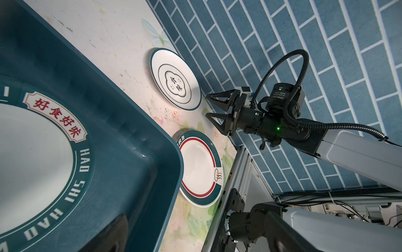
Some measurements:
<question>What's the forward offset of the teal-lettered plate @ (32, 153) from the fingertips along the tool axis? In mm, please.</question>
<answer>about 81 mm</answer>
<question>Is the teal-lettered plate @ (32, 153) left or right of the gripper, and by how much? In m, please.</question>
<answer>left by 0.189 m</answer>
